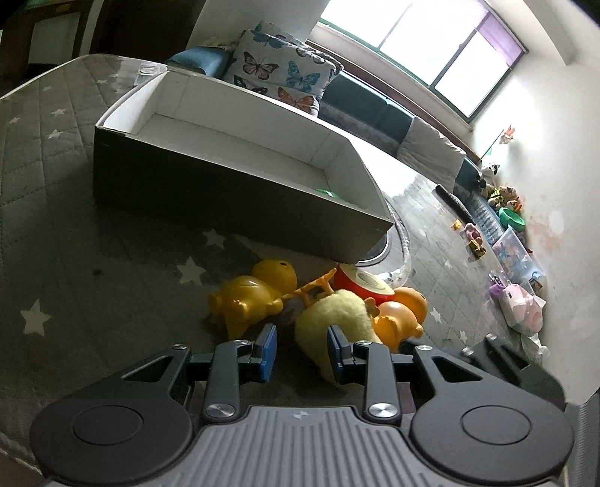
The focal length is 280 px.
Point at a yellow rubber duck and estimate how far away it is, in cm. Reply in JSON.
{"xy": [246, 300], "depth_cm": 16.7}
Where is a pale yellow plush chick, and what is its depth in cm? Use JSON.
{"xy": [344, 310], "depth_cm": 17.4}
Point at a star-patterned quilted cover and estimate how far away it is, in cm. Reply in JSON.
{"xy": [101, 288], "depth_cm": 15.6}
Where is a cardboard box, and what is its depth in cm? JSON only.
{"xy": [157, 166], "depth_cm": 17.3}
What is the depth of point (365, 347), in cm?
10.1
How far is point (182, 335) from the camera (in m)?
0.170
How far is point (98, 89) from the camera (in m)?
0.292
